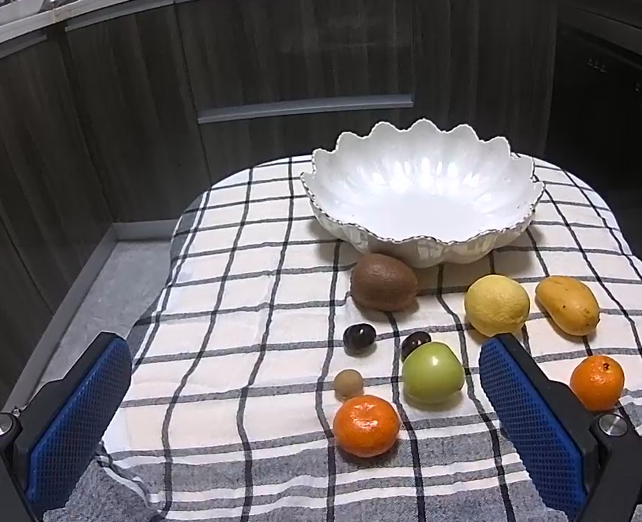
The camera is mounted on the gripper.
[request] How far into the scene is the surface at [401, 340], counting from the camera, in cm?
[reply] 37.1
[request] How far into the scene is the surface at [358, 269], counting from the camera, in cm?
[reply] 38.6
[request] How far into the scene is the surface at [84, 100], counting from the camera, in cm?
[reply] 102.0
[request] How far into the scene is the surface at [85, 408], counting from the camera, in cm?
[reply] 8.1
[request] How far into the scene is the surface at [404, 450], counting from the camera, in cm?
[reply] 28.4
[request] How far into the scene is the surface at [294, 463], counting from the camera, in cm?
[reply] 28.2
